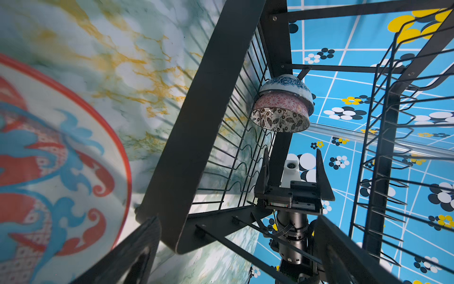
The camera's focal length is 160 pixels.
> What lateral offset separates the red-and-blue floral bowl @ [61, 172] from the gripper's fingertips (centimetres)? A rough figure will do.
11 cm to the left.
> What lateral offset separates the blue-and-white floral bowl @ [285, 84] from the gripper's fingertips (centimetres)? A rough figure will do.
9 cm to the right.
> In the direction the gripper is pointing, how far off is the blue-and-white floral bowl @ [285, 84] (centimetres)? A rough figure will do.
Approximately 23 cm.
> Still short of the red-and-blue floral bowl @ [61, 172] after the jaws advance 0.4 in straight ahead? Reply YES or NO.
YES.
